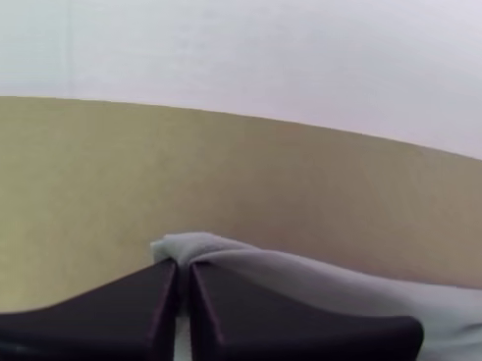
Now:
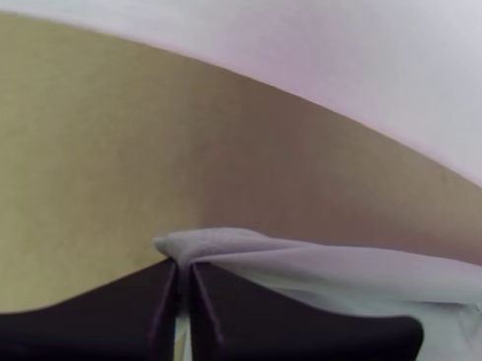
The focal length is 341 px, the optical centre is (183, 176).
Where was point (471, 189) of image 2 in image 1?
[448, 156]
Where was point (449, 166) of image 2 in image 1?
[416, 143]
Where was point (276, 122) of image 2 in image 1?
[222, 133]
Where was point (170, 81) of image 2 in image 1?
[130, 120]
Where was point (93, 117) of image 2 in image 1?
[75, 149]
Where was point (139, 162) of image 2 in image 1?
[112, 173]
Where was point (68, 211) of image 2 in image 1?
[59, 210]
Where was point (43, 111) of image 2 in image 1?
[38, 150]
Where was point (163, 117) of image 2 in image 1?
[127, 143]
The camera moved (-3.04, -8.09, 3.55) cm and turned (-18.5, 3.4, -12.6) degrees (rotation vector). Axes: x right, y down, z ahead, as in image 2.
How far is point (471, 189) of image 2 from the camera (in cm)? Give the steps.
Match in image 1: (448, 156)
Lens distortion: too large to triangulate
Estimated depth ≈ 31.6 cm
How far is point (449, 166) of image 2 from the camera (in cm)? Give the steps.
Match in image 1: (416, 143)
Lens distortion: too large to triangulate
Estimated depth ≈ 31.5 cm
